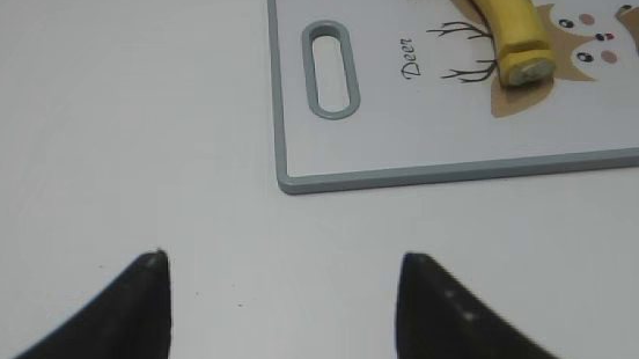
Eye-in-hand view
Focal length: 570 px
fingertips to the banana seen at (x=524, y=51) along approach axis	31.3 cm
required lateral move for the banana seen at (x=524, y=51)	right
